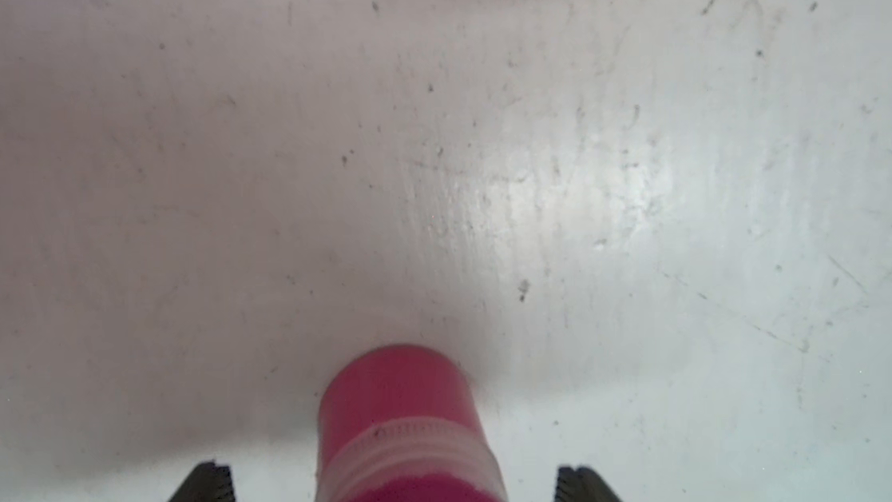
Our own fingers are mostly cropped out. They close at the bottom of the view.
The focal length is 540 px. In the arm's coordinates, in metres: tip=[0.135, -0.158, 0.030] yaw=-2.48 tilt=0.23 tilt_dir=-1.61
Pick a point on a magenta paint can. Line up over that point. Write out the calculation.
Magenta paint can: pixel (410, 495)
Spot straight below the gripper: (411, 498)
Error right in the image ~ -0.002 m
Error up in the image ~ 0.009 m
Image right, in the arm's axes = (cos(yaw), sin(yaw)) = (cos(-2.48), sin(-2.48)) = (-0.789, -0.614)
Image up, in the arm's axes = (-sin(yaw), cos(yaw)) = (0.614, -0.789)
Move = error right * image right + error up * image up = -0.002 * (-0.789, -0.614) + 0.009 * (0.614, -0.789) = (0.007, -0.006) m
Goal = tip + move = (0.135, -0.158) + (0.007, -0.006) = (0.142, -0.164) m
Distance to move = sqrt(0.007**2 + (-0.006)**2) = 0.009 m
Lined up before the move (within 0.02 m)? 0.009 < 0.02, so yes
